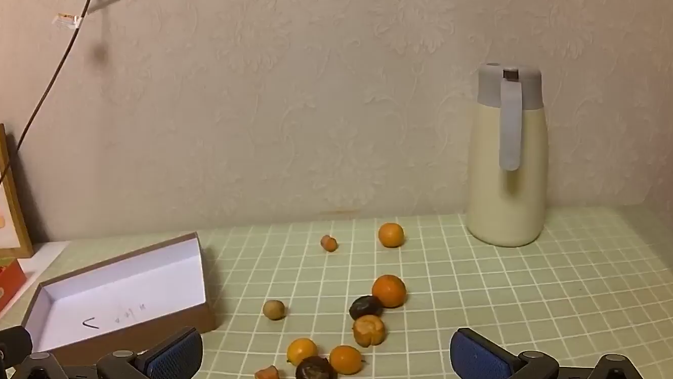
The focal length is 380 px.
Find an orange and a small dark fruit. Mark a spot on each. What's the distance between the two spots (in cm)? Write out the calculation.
Orange: pixel (391, 291), depth ≈ 45.6 cm
Small dark fruit: pixel (368, 304), depth ≈ 44.3 cm
Gap across the image ≈ 3.3 cm
Depth gap = 45.6 - 44.3 = 1.3 cm
Total distance = sqrt(gap across the image^2 + depth gap^2) = sqrt(3.3^2 + 1.3^2) = 3.5 cm
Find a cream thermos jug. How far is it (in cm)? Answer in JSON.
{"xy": [509, 130], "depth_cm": 42.2}
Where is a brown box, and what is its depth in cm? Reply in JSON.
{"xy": [132, 300], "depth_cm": 54.2}
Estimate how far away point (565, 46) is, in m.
0.49
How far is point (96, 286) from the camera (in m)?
0.58
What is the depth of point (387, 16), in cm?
51.6
